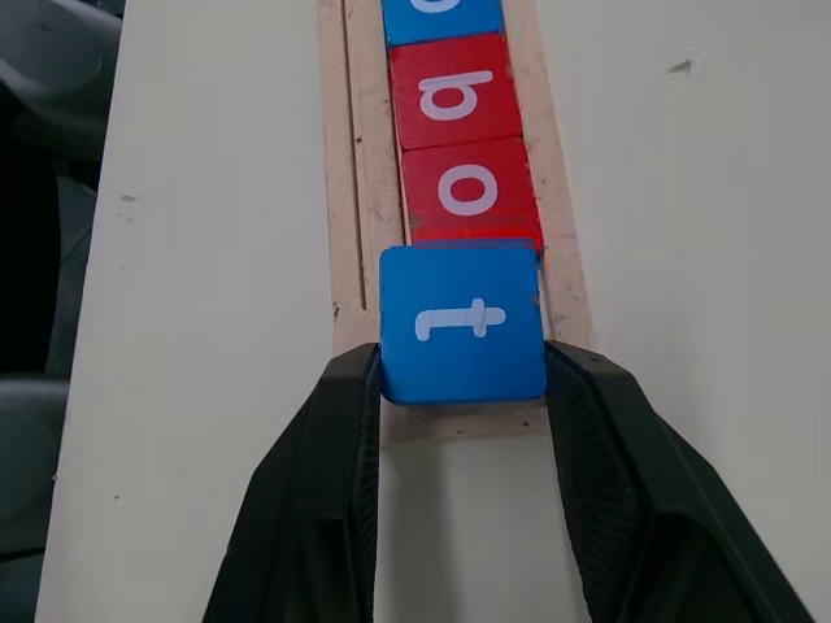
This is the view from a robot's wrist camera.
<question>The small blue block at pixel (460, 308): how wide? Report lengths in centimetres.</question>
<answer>3.0 centimetres</answer>
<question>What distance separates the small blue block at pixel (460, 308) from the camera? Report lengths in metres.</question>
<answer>0.099 metres</answer>
